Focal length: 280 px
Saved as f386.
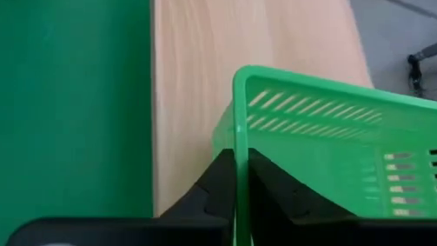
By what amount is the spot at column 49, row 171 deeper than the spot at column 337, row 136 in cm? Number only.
6.3
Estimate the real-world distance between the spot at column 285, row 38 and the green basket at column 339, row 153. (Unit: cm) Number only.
9.3
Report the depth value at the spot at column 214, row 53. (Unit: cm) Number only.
17.9
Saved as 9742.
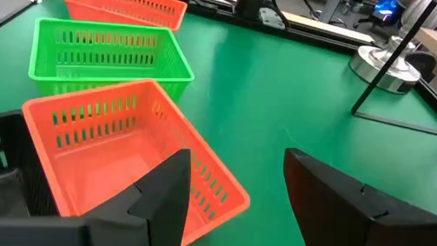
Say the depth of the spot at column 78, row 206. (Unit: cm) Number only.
21.5
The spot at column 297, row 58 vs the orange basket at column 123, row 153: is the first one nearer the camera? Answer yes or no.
No
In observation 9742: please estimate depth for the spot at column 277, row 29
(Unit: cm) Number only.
58.7
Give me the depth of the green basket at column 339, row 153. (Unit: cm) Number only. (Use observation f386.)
18.7
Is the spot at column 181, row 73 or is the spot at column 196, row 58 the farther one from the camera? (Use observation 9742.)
spot at column 196, row 58
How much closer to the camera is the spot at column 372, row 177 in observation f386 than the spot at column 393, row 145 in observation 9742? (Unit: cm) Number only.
21.1
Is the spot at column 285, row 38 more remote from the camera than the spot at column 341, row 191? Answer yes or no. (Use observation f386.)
Yes
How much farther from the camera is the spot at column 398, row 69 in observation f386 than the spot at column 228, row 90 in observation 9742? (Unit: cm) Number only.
168.2
